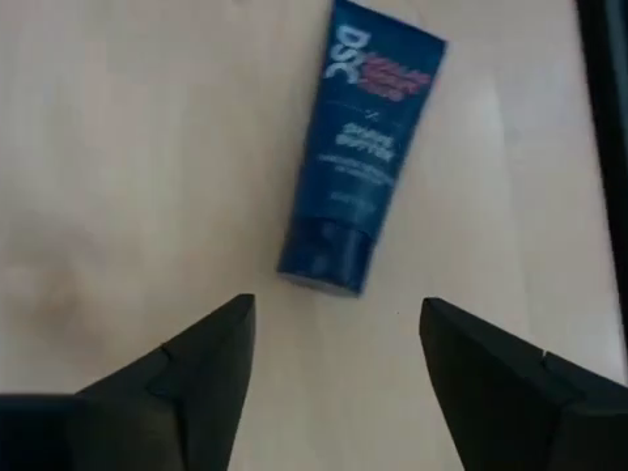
What's the distance to pixel <412, 245> from the camera position in cm?
16.0 cm
Pixel <578, 321> — depth in cm?
17.8 cm
Give me the depth of pixel <168, 127>. Measure in cm.
14.0 cm
dist pixel <9, 122> to pixel <421, 437> in cm?
17.8 cm
Is it pixel <421, 437> or pixel <9, 122> that's farther from the camera?
pixel <421, 437>
